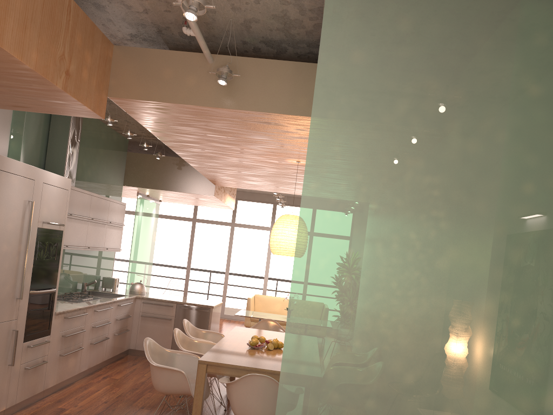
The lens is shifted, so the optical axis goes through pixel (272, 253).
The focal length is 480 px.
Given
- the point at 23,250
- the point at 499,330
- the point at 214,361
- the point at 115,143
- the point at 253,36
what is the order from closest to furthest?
the point at 499,330
the point at 253,36
the point at 214,361
the point at 23,250
the point at 115,143

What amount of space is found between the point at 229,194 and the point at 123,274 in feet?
15.6

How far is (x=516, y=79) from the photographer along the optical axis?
7.87 feet

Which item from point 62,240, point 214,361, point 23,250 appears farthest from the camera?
point 62,240

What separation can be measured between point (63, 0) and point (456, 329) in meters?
2.97

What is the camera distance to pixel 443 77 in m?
2.42

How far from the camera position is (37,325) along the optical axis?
4.63m

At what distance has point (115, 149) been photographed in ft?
24.7

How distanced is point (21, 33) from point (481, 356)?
9.64 feet

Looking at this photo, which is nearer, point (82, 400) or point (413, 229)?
point (413, 229)

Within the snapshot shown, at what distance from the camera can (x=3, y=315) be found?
4.07 metres

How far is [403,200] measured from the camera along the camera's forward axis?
95.6 inches

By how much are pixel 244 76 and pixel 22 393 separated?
354 centimetres

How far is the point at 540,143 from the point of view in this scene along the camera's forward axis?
2.38 meters

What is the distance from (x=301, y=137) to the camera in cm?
414

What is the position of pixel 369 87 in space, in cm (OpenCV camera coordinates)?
(49, -85, 245)

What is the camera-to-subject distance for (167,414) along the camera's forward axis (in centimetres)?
449

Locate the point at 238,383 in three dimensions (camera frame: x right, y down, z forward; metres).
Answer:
(-0.26, 0.99, 3.63)

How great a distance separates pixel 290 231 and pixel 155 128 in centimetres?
167

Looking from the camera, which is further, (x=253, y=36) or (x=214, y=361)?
(x=214, y=361)

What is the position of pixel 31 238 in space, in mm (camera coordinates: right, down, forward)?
(-2202, -144, 4347)

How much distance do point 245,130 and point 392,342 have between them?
244cm

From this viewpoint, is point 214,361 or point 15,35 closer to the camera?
point 15,35
